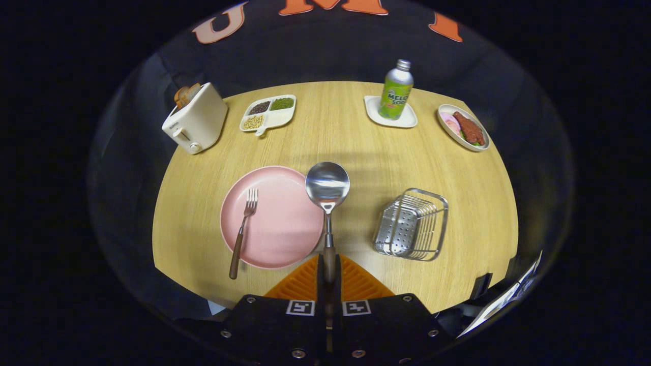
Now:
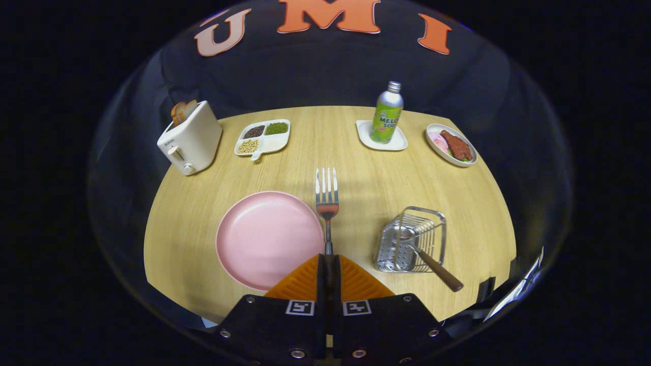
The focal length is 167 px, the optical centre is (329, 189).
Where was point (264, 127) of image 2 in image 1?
[270, 103]
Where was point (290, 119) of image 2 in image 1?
[296, 95]
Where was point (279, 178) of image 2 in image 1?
[283, 153]
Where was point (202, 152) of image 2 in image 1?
[207, 131]
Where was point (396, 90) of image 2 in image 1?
[406, 68]
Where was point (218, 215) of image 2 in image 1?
[224, 191]
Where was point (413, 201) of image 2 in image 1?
[419, 180]
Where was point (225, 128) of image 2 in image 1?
[230, 106]
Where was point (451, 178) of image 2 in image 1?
[460, 160]
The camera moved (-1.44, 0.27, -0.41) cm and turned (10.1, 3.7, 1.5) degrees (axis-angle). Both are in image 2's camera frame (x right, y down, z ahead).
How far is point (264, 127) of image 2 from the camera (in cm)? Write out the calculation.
In image 1: (270, 103)
Lens distortion: too large to triangulate
Depth ≈ 46.2 cm
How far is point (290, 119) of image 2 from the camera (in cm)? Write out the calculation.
In image 1: (296, 95)
Lens distortion: too large to triangulate
Depth ≈ 50.5 cm
